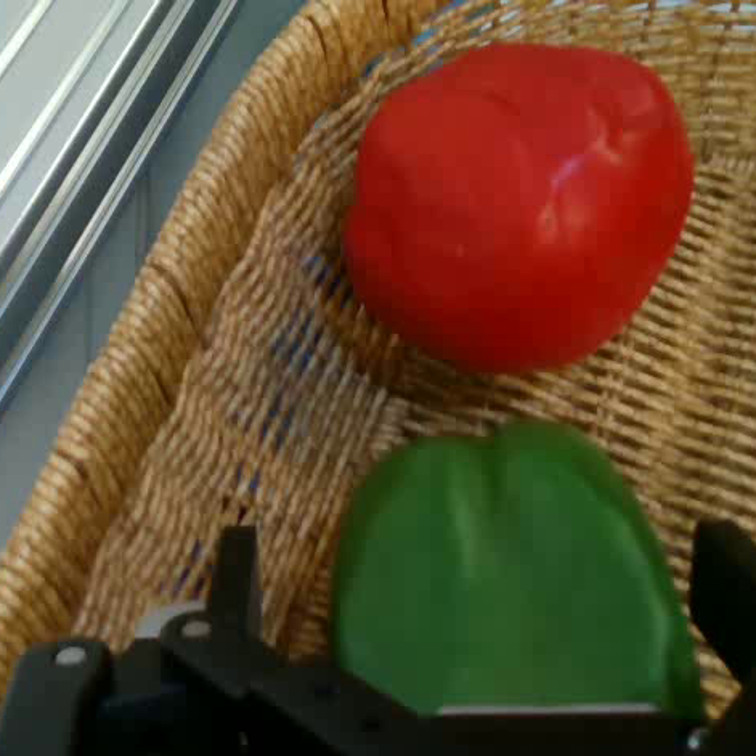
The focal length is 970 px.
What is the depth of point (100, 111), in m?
0.372
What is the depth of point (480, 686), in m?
0.161
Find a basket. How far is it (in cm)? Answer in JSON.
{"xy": [146, 466], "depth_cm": 20.5}
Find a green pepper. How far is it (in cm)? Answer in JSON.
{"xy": [506, 580], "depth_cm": 16.9}
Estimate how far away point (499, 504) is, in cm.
17.7
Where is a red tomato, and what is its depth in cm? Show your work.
Pixel: (517, 199)
Edge pixels: (485, 370), (551, 45)
Size in the image = sqrt((551 - 485)^2 + (370 - 45)^2) = 332 px
Actual size ≈ 7.4 cm
Distance from the camera = focal length * actual size / size in the image = 970 * 7.4 / 332 = 21.6 cm
